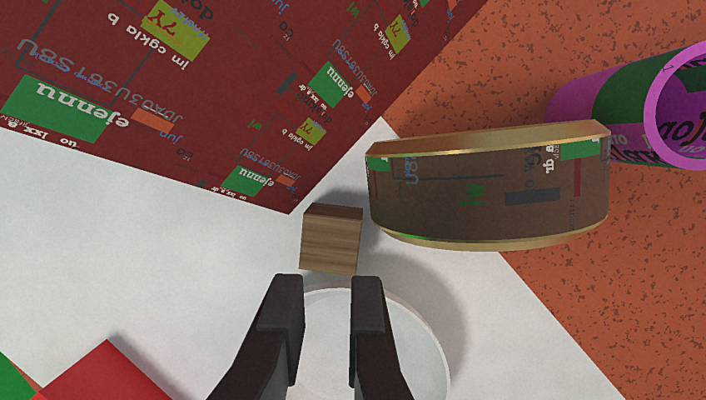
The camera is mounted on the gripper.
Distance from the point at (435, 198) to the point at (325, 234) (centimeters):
6.9
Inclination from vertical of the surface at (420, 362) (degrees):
45
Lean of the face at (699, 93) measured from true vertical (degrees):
0
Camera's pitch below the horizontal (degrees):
79
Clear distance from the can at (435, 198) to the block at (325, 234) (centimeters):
0.8
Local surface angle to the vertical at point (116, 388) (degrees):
0
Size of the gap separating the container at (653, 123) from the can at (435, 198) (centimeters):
0.7
